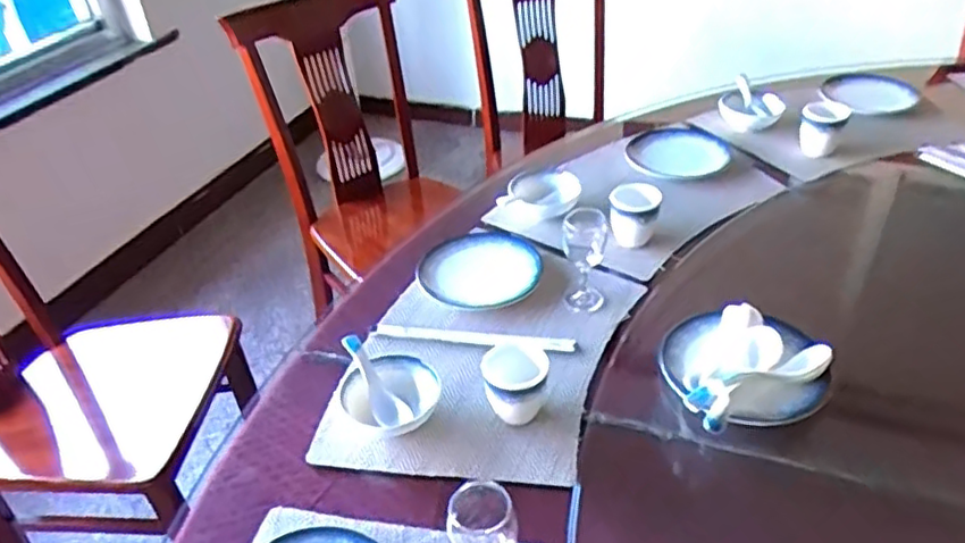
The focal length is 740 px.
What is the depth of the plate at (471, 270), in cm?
107.1
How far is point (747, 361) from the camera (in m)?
0.80
